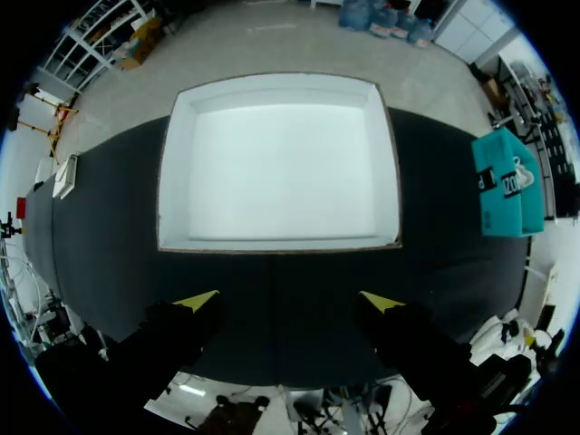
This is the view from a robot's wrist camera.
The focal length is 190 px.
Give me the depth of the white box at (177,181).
about 29.9 cm

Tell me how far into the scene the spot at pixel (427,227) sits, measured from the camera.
about 34.8 cm

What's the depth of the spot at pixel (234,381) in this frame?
about 35.2 cm

